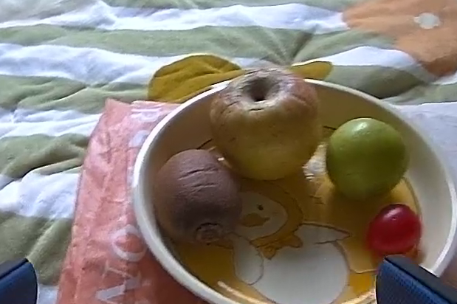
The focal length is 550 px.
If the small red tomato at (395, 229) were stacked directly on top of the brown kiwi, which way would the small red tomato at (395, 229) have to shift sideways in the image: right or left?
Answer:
left
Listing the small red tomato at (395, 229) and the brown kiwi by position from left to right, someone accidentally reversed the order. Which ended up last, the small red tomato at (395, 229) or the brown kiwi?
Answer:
the brown kiwi
